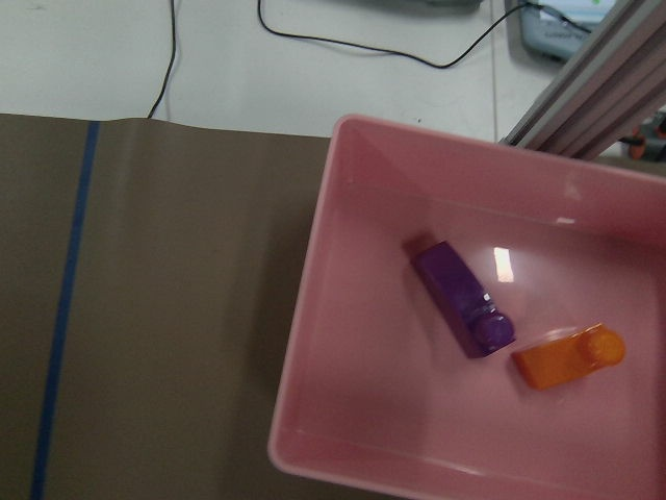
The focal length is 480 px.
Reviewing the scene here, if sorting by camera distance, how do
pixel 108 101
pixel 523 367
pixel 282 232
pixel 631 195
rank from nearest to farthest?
pixel 631 195, pixel 523 367, pixel 282 232, pixel 108 101

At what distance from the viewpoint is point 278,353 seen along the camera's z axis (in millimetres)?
395

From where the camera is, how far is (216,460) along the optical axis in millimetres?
375

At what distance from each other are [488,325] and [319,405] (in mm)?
146

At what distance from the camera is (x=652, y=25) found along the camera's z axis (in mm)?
242

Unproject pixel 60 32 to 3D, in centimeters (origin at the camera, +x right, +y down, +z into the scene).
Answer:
(-33.0, -26.6, 58.3)

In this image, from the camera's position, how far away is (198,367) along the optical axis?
1.283ft

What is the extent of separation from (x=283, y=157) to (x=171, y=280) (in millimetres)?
145

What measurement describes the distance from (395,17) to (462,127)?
16.7 cm

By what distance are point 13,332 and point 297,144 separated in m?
0.284

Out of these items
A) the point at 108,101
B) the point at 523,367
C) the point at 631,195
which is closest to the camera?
the point at 631,195

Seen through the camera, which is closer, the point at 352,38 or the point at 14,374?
the point at 14,374

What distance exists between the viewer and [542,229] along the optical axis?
1.399 ft

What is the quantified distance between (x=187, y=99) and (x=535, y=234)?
41.0 centimetres

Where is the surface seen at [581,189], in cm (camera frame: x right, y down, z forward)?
(18.6, -4.8, 36.4)

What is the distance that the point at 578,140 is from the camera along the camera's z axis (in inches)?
14.33

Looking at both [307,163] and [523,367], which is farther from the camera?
[307,163]

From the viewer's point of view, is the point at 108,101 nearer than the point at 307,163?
No

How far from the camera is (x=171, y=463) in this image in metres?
0.374

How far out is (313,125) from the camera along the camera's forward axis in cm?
56.3

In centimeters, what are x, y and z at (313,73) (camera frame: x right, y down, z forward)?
(-2.4, -21.5, 58.0)

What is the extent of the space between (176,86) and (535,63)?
0.434 meters

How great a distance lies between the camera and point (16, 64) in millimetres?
570
